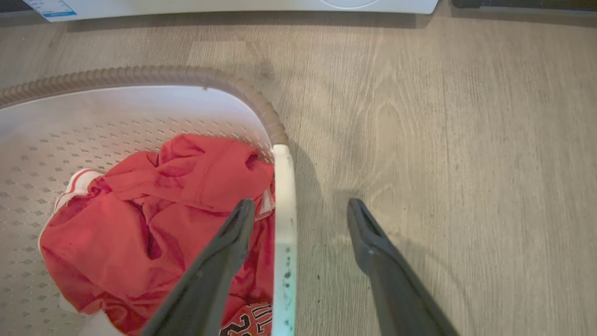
* **measured depth of the spot at (75, 181):** 24.2 cm.
* **the spot at (346, 302) depth estimate:** 24.7 cm.
* **the spot at (531, 265) depth (from camera):** 23.8 cm.
* **distance between the spot at (156, 224) and the spot at (141, 311):** 8.2 cm.
* **Euclidean distance the spot at (346, 302) to the spot at (75, 181):** 32.2 cm.
* **distance camera to the spot at (156, 224):** 21.4 cm.
* **the spot at (265, 290) / the spot at (239, 148) distance:** 13.2 cm.
* **the spot at (141, 311) z-depth:** 20.8 cm.
